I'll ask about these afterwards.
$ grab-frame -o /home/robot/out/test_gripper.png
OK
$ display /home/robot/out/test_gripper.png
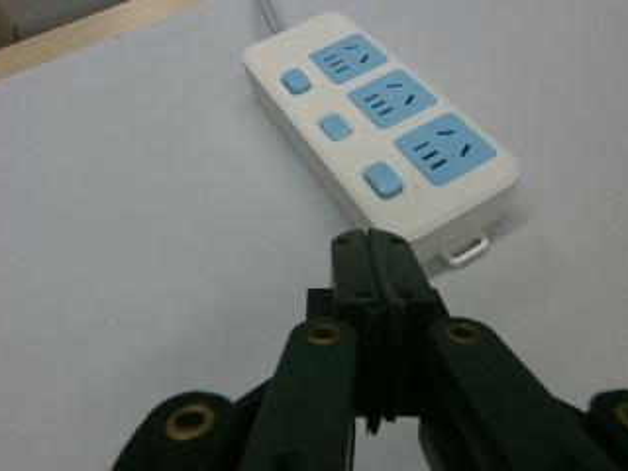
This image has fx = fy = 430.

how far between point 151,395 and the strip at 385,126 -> 6.3in.
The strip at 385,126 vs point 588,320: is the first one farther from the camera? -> Yes.
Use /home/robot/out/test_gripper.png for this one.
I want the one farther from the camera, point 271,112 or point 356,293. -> Point 271,112.
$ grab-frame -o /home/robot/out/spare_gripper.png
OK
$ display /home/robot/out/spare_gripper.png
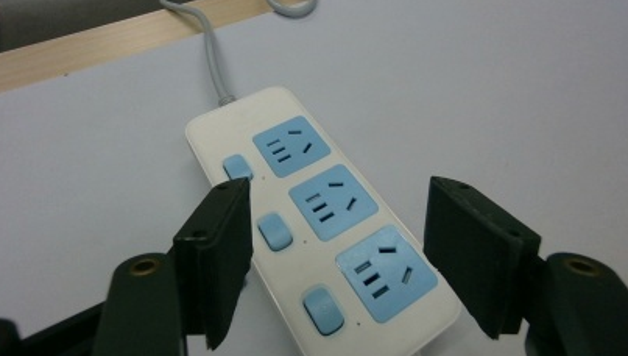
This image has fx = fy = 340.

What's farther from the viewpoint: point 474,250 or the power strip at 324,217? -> The power strip at 324,217.
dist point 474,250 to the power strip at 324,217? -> 3.6in.
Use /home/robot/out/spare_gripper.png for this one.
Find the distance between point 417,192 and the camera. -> 8.3in.
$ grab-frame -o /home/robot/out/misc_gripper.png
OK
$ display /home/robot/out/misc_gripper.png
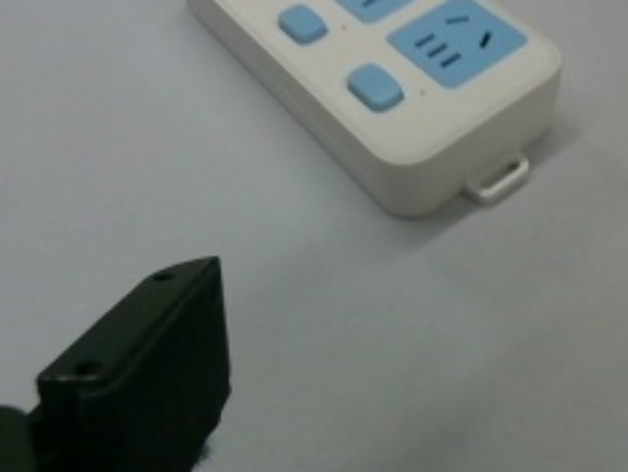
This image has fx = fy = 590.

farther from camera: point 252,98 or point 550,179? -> Point 252,98.
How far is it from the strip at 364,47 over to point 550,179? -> 3.0in.
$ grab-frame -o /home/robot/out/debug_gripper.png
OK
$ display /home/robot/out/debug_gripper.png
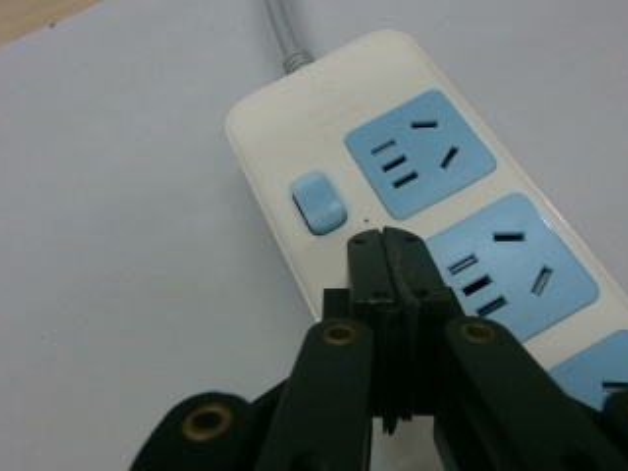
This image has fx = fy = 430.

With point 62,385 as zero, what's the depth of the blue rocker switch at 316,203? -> -1.2in.
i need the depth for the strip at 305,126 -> 5.4in.
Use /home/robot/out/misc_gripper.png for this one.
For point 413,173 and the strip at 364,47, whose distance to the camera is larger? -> The strip at 364,47.
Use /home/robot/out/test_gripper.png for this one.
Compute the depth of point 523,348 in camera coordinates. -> 6.7in.
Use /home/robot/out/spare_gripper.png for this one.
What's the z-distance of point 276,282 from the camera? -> 5.8in.
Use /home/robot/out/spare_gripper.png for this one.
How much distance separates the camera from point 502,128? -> 9.5in.
